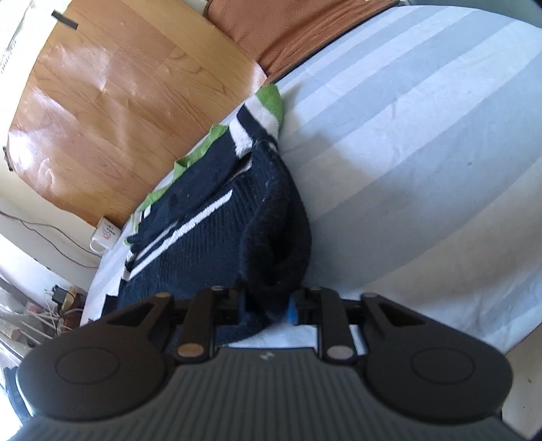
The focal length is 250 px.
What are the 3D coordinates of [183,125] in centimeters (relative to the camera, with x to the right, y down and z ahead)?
(-20.2, -23.1, 58.2)

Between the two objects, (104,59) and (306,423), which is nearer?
(306,423)

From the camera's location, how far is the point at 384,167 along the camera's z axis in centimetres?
14.9

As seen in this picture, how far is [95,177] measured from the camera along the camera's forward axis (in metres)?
0.623

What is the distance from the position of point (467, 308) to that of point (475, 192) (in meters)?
0.060

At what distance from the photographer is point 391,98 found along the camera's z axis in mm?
175

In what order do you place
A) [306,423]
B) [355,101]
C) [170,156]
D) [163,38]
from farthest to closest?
[170,156] > [163,38] > [355,101] > [306,423]

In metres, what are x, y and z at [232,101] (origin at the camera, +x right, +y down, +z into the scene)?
(-0.075, -0.278, 0.556)

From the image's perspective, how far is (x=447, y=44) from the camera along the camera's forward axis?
5.98 inches

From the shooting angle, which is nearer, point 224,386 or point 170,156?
point 224,386

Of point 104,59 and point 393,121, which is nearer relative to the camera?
point 393,121

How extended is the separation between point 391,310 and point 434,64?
0.710 feet

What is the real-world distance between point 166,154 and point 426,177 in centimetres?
63.2

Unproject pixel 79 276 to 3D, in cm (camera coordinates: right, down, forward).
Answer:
(-71.2, 22.5, 76.5)

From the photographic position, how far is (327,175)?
184mm

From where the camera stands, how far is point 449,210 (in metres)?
0.105

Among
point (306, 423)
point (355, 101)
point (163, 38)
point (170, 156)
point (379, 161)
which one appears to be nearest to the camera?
point (306, 423)

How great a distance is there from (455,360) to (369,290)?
74 mm

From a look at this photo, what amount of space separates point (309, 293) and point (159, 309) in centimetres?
5.7

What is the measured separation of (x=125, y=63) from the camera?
448 millimetres

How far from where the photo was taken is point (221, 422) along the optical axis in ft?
0.116

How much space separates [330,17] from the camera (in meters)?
0.420

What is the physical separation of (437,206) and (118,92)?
66.7 cm
